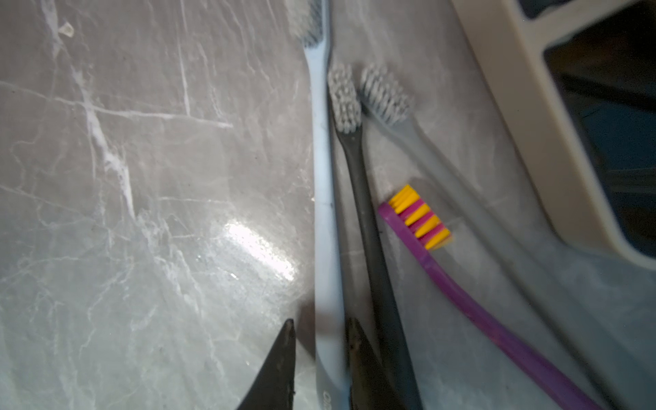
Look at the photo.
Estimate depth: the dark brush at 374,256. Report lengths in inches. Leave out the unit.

3.5

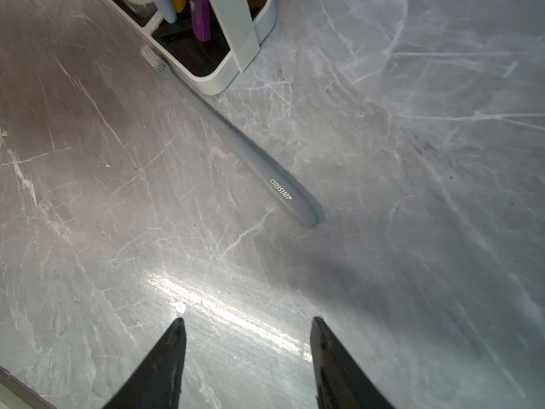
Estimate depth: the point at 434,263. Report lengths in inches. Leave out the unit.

6.0

